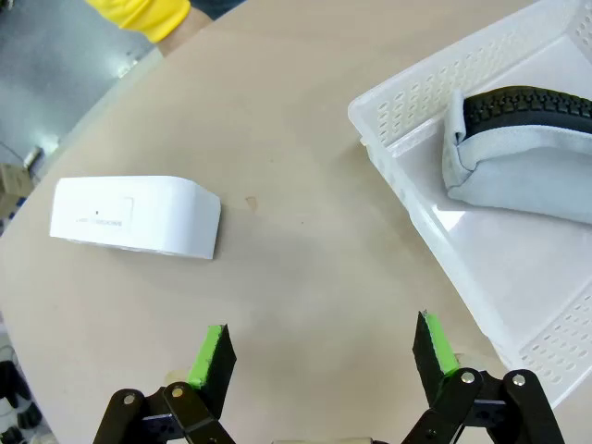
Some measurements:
Question: does the basket at pixel (416, 92) sit closer to the lens than point (385, 201) does
Answer: yes

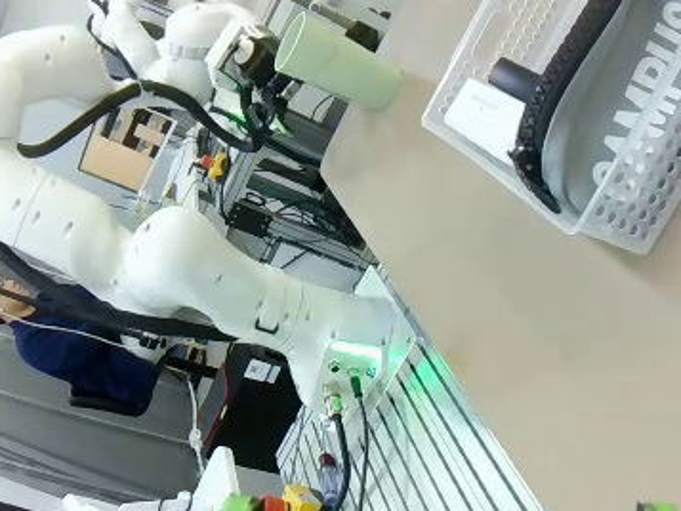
Question: does point (508, 126) sit closer to the lens than point (273, 235) does
Answer: yes

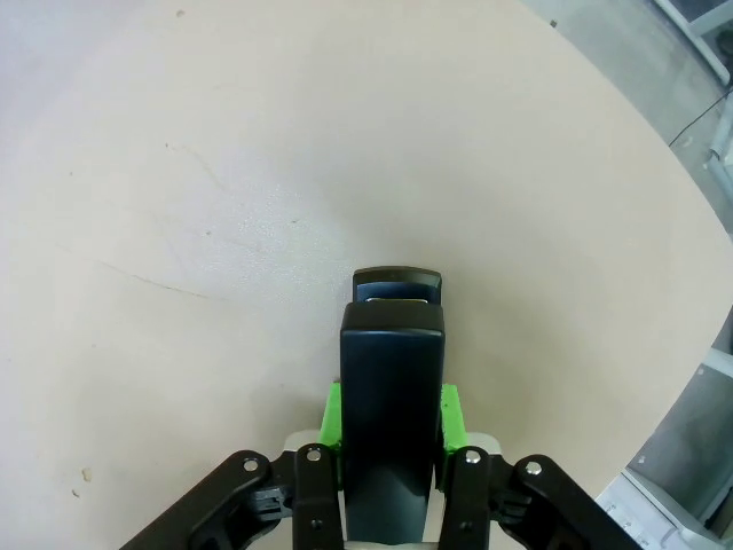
Question: does point (417, 274) sit closer to the lens than the black stapler at pixel (392, 367) does
Answer: no

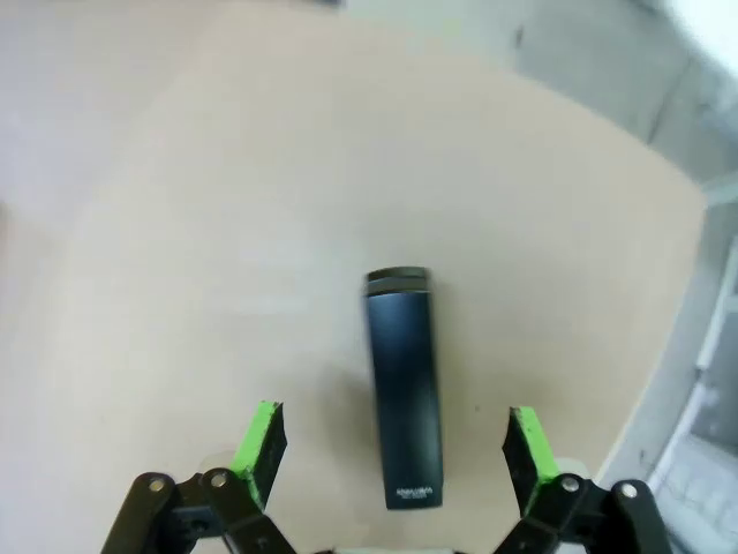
Question: does the stapler at pixel (406, 388) sit closer to the lens than point (511, 253) does
Answer: yes

